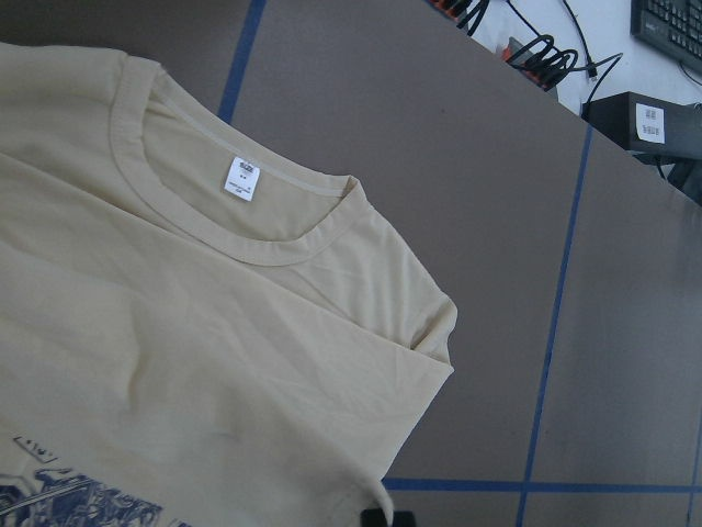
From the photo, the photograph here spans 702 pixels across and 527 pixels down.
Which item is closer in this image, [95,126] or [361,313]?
[95,126]

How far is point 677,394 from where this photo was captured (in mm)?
717

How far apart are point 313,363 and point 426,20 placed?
1.012 ft

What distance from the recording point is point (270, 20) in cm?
36.1

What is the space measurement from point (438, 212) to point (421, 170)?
0.040 metres

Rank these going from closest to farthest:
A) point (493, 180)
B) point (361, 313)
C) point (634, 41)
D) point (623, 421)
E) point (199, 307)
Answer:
1. point (199, 307)
2. point (361, 313)
3. point (493, 180)
4. point (623, 421)
5. point (634, 41)

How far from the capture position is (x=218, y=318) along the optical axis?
339 millimetres

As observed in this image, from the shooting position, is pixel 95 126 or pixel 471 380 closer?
pixel 95 126

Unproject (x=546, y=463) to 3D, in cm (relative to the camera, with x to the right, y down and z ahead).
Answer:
(21.0, 21.2, 54.8)

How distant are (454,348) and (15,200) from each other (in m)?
0.355

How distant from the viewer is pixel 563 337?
1.846 feet

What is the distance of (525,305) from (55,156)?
433mm

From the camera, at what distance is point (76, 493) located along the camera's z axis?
0.961 feet

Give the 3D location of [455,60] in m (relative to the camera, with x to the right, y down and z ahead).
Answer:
(0.095, -0.187, 0.464)

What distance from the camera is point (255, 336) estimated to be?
1.154 feet

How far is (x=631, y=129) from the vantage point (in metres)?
0.706

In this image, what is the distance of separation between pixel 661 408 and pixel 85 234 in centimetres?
73.2

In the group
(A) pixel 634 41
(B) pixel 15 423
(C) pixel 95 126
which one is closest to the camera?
(B) pixel 15 423

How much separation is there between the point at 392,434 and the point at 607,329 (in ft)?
1.148

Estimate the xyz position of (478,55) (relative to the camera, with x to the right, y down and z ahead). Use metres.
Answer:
(0.120, -0.199, 0.482)

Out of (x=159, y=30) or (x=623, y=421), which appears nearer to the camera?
(x=159, y=30)

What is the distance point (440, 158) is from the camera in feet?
1.495

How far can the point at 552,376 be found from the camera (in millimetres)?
552
